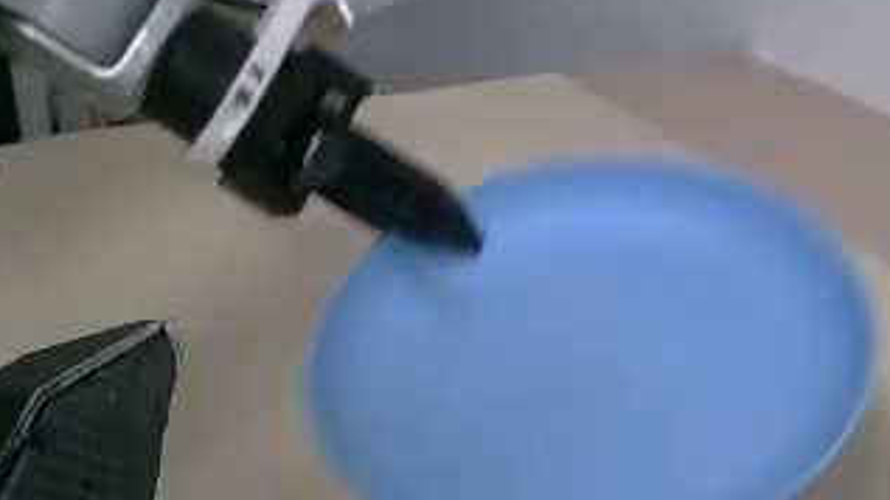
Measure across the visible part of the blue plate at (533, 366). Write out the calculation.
Physical size ≈ 19.7 cm
Edges: (307, 366), (871, 366)
Size in pixels = 871 − 307 = 564 px
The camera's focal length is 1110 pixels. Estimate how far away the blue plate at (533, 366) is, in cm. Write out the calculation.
Distance = focal length × physical size / size in pixels = 1110 × 19.7 / 564 = 38.8 cm
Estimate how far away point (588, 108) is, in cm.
83.2
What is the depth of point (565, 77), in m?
0.89
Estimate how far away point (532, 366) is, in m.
0.42
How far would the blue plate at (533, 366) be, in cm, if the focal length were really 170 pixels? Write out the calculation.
Distance = focal length × physical size / size in pixels = 170 × 19.7 / 564 = 5.9 cm
